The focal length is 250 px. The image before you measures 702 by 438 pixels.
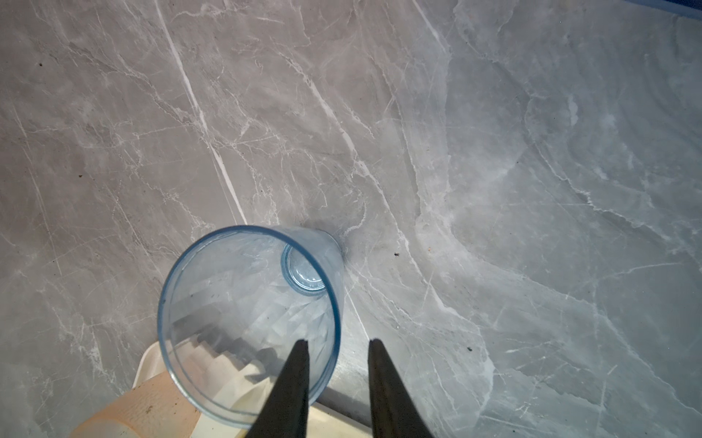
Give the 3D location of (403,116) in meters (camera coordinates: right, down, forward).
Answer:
(0.058, -0.086, 0.236)

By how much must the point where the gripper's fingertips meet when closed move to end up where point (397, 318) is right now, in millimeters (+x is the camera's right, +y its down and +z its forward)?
(54, 46, 144)

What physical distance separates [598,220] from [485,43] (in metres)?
0.182

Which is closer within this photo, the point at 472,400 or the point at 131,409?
the point at 131,409

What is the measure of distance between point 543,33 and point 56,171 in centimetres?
51.6

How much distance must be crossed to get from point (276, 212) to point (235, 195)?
0.046 m

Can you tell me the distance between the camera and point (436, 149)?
9.19 inches

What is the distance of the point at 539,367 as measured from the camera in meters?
0.226

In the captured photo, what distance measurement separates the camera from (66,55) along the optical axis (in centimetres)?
27.1

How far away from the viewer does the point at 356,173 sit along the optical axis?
241mm

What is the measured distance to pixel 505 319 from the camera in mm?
229

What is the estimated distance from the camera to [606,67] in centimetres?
21.9

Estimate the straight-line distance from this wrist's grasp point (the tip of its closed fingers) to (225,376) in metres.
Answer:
0.069

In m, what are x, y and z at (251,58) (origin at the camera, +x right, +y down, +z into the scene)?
(-0.093, -0.146, 0.250)

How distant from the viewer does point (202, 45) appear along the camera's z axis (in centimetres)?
25.5

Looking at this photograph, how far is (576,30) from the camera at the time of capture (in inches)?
8.69

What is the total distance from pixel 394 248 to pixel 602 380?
0.702ft

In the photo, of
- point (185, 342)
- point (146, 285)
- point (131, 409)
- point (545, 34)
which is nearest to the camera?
point (185, 342)

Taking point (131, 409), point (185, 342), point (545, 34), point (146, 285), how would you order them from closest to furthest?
point (185, 342) → point (131, 409) → point (545, 34) → point (146, 285)

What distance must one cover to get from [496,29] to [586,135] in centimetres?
12.1

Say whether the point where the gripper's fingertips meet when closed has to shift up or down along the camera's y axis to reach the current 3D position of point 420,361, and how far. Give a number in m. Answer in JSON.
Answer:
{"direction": "down", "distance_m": 0.084}

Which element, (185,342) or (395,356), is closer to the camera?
(185,342)

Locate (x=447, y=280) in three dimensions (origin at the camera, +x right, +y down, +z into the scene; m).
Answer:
(0.100, 0.060, 0.233)

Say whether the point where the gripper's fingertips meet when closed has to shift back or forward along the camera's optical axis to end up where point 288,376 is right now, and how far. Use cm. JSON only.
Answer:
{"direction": "back", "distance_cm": 2.0}

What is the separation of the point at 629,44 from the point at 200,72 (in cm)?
40.2

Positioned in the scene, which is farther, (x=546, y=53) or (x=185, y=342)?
(x=546, y=53)

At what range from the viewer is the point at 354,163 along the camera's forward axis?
9.50 inches
